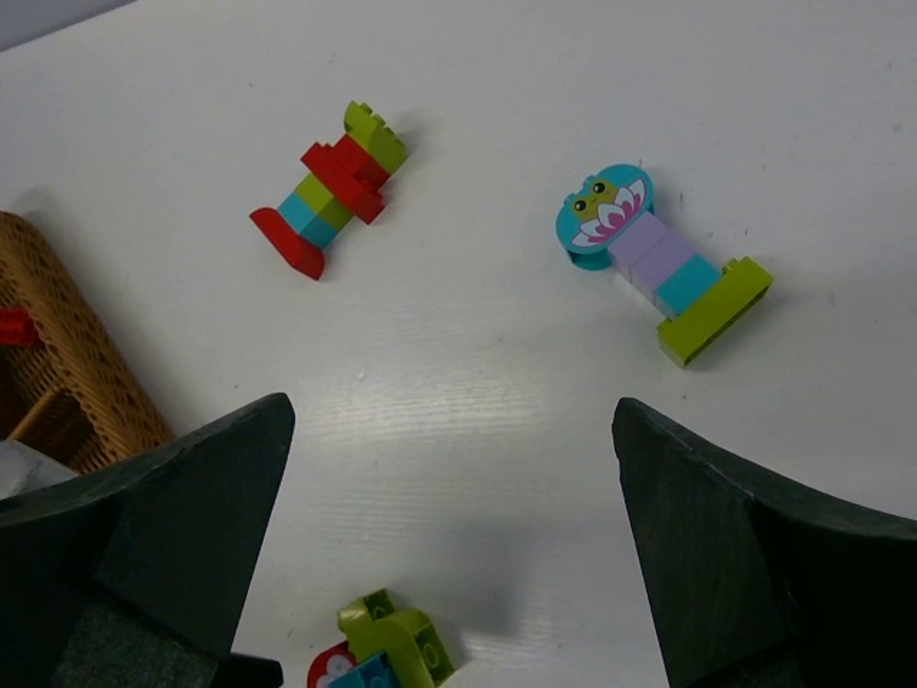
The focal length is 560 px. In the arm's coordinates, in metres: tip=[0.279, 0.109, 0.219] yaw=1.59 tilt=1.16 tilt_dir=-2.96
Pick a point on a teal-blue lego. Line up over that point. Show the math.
Teal-blue lego: pixel (695, 275)
Spot straight below the gripper: (585, 454)
Error right in the image ≈ 0.070 m
Error up in the image ≈ 0.092 m
Image right, in the arm's axes = (cos(yaw), sin(yaw)) = (cos(1.59), sin(1.59)) = (-0.019, 1.000)
Image up, in the arm's axes = (-sin(yaw), cos(yaw)) = (-1.000, -0.019)
Move = error right × image right + error up × image up = 0.070 × (-0.019, 1.000) + 0.092 × (-1.000, -0.019) = (-0.093, 0.068) m
Goal = tip + move = (0.279, 0.109) + (-0.093, 0.068) = (0.186, 0.177) m
Distance to move = √((-0.093)² + 0.068²) = 0.115 m
Lined up before moving (within 0.02 m)? 0.115 ≥ 0.02, so no
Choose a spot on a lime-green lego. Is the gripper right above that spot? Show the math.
Lime-green lego: pixel (685, 336)
Spot straight below the gripper: (585, 454)
Error right in the image ≈ 0.062 m
Error up in the image ≈ 0.059 m
Image right, in the arm's axes = (cos(yaw), sin(yaw)) = (cos(1.59), sin(1.59)) = (-0.019, 1.000)
Image up, in the arm's axes = (-sin(yaw), cos(yaw)) = (-1.000, -0.019)
Move = error right × image right + error up × image up = 0.062 × (-0.019, 1.000) + 0.059 × (-1.000, -0.019) = (-0.060, 0.061) m
Goal = tip + move = (0.279, 0.109) + (-0.060, 0.061) = (0.219, 0.170) m
Distance to move = √((-0.060)² + 0.061²) = 0.086 m
Lined up (within 0.02 m)? 0.086 ≥ 0.02, so no
